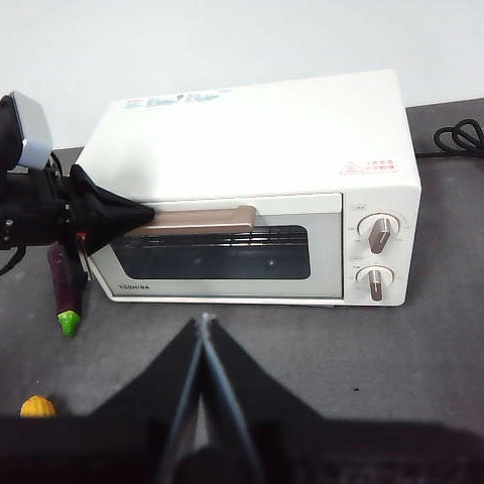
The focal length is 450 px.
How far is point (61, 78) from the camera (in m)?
0.83
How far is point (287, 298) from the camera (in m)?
0.54
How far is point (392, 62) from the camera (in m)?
0.75
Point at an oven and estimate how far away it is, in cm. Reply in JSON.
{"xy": [279, 141], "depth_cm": 47.0}
